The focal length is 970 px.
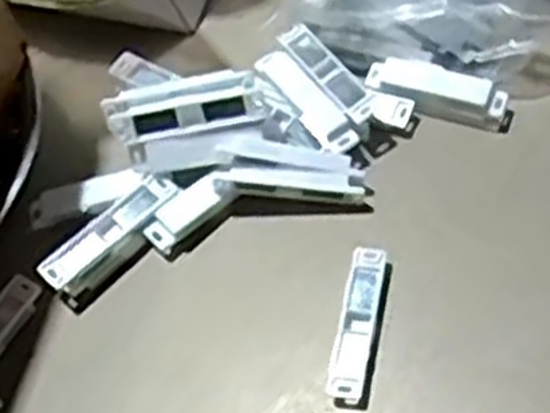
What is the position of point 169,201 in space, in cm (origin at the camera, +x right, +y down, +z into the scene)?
(-6.4, -0.3, 61.3)

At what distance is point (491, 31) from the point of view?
0.62 m

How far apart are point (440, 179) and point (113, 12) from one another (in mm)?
248

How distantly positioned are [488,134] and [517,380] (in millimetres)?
165

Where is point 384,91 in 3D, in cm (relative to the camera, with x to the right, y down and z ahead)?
(7.2, -7.5, 62.9)

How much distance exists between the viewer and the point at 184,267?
0.62 m

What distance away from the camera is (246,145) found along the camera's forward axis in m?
0.60

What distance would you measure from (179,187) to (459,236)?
0.18 metres

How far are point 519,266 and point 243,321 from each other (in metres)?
0.18

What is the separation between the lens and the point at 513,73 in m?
0.63

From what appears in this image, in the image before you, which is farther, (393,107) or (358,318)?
(393,107)

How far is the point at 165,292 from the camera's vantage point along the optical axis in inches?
24.23

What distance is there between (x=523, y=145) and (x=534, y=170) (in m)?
0.02

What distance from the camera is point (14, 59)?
606 millimetres

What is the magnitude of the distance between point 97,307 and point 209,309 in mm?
68

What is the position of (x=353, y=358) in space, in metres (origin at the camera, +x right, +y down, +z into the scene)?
(0.045, 0.088, 0.553)

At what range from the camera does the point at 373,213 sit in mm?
606

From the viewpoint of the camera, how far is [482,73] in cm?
63.2

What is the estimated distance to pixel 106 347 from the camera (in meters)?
0.61
